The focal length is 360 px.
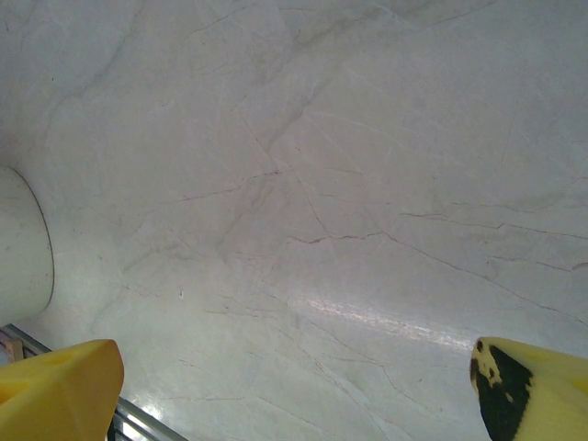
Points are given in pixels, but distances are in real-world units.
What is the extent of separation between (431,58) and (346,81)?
0.05 m

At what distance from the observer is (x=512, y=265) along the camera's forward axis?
0.18 m

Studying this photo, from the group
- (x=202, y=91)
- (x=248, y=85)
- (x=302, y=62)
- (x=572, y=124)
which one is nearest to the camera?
(x=572, y=124)

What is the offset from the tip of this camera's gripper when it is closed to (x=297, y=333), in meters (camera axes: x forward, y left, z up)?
(0.169, -0.004, -0.046)

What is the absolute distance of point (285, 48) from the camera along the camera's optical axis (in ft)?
0.74

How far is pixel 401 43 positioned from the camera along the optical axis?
18.8 cm

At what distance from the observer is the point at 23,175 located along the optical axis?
48.4 cm

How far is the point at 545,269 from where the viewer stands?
0.555 feet

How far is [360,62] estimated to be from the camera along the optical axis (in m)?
0.20

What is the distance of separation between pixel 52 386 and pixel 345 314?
0.19 meters

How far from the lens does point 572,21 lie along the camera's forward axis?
14.9 centimetres

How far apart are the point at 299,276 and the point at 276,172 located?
0.07m

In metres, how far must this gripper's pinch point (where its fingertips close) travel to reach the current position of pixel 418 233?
0.13

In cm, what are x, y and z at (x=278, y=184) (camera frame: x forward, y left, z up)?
(24.8, 0.7, 2.6)

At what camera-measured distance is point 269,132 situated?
0.24m

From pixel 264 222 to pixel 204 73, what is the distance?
0.396 ft

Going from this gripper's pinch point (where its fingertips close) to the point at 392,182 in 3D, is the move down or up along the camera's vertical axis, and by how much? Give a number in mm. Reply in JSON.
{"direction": "up", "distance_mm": 57}

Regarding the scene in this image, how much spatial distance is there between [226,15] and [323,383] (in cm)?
26.7

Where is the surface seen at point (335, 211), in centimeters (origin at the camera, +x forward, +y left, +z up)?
(22.7, -2.9, 0.6)

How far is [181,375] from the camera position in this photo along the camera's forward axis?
1.163 feet

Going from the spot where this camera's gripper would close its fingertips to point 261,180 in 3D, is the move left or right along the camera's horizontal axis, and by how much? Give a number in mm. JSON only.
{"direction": "left", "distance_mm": 21}

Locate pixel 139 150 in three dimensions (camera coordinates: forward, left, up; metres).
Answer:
(0.329, 0.138, 0.065)

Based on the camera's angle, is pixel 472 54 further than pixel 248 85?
No

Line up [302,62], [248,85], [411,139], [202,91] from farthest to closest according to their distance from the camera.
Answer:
[202,91] → [248,85] → [302,62] → [411,139]

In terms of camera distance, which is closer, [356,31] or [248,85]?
[356,31]

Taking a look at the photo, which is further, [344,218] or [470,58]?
[344,218]

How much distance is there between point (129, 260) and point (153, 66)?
0.19 m
